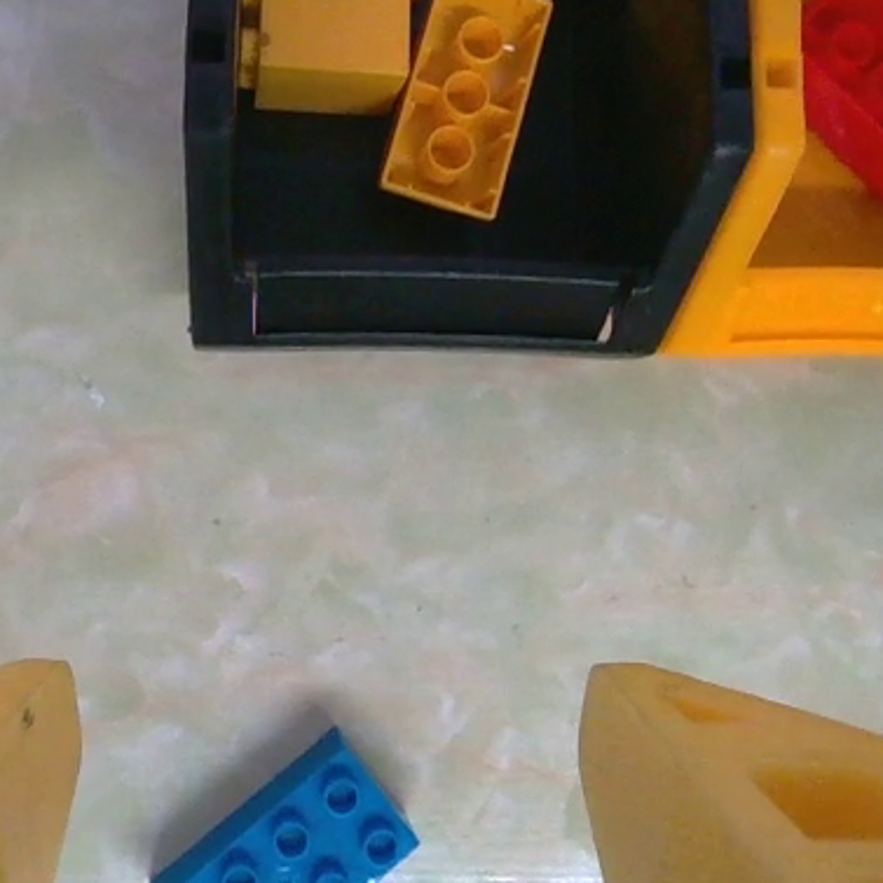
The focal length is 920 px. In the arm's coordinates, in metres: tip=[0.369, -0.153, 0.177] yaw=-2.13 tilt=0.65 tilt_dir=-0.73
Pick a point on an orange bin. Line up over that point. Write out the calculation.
Orange bin: at (790, 251)
Going straight down, the gripper lands at: (255, 543)
Gap right in the image: about 0.157 m
Gap up in the image: about 0.088 m
Image right, in the arm's axes = (cos(yaw), sin(yaw)) = (cos(-2.13), sin(-2.13)) = (-0.531, -0.848)
Image up, in the arm's axes = (-sin(yaw), cos(yaw)) = (0.848, -0.531)
Move = gap right * image right + gap up * image up = 0.157 * (-0.531, -0.848) + 0.088 * (0.848, -0.531) = (-0.009, -0.180) m
Target = tip + move = (0.369, -0.153) + (-0.009, -0.180) = (0.360, -0.333) m
Distance to move = sqrt((-0.009)^2 + (-0.180)^2) = 0.180 m
Lined up already (within 0.02 m)? 0.180 >= 0.02, so no
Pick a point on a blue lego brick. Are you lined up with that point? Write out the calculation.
Blue lego brick: at (322, 832)
Going straight down, the gripper lands at: (255, 543)
Gap right in the image: about 0.018 m
Gap up in the image: about -0.070 m
Image right, in the arm's axes = (cos(yaw), sin(yaw)) = (cos(-2.13), sin(-2.13)) = (-0.531, -0.848)
Image up, in the arm's axes = (-sin(yaw), cos(yaw)) = (0.848, -0.531)
Move = gap right * image right + gap up * image up = 0.018 * (-0.531, -0.848) + (-0.070) * (0.848, -0.531) = (-0.069, 0.022) m
Target = tip + move = (0.369, -0.153) + (-0.069, 0.022) = (0.300, -0.131) m
Distance to move = sqrt((-0.069)^2 + 0.022^2) = 0.072 m
Lined up (within 0.02 m)? 0.072 >= 0.02, so no
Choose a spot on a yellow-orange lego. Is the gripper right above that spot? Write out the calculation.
Yellow-orange lego: at (462, 111)
Going straight down, the gripper lands at: (255, 543)
Gap right in the image: about 0.053 m
Gap up in the image: about 0.119 m
Image right, in the arm's axes = (cos(yaw), sin(yaw)) = (cos(-2.13), sin(-2.13)) = (-0.531, -0.848)
Image up, in the arm's axes = (-sin(yaw), cos(yaw)) = (0.848, -0.531)
Move = gap right * image right + gap up * image up = 0.053 * (-0.531, -0.848) + 0.119 * (0.848, -0.531) = (0.073, -0.108) m
Target = tip + move = (0.369, -0.153) + (0.073, -0.108) = (0.442, -0.261) m
Distance to move = sqrt(0.073^2 + (-0.108)^2) = 0.130 m
Lined up (within 0.02 m)? 0.130 >= 0.02, so no
